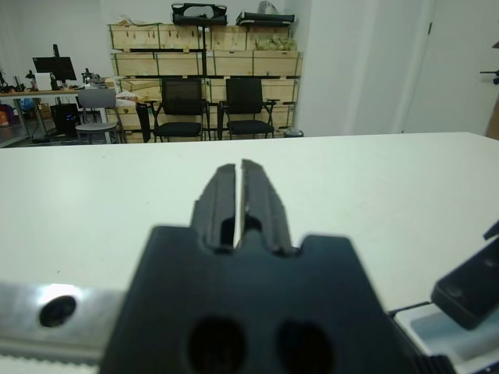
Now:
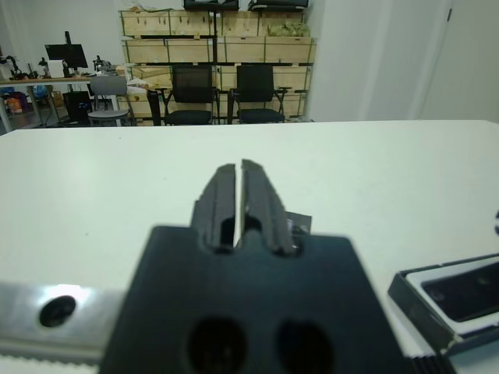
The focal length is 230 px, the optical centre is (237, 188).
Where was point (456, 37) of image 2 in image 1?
[437, 49]
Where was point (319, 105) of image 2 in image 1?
[307, 117]
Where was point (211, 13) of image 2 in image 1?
[200, 28]
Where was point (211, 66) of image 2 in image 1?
[201, 79]
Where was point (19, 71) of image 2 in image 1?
[5, 84]
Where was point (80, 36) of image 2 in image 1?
[68, 48]
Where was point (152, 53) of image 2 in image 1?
[141, 66]
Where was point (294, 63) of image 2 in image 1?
[282, 76]
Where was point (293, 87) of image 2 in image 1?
[281, 99]
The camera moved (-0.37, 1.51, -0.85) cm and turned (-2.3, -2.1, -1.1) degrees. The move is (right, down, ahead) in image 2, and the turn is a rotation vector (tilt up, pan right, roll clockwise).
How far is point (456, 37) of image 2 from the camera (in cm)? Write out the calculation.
Same point in image 1: (437, 49)
Lens distortion: too large to triangulate
Estimated depth ≈ 189.8 cm
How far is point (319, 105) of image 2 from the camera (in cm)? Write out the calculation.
Same point in image 1: (307, 117)
Lens distortion: small
Corrected for the turn = (307, 117) rotated by (2.3, 2.1, 1.1) degrees = (319, 107)
Parallax in y = 107 − 105 = 2 px, too small to triangulate
Estimated depth ≈ 248.3 cm
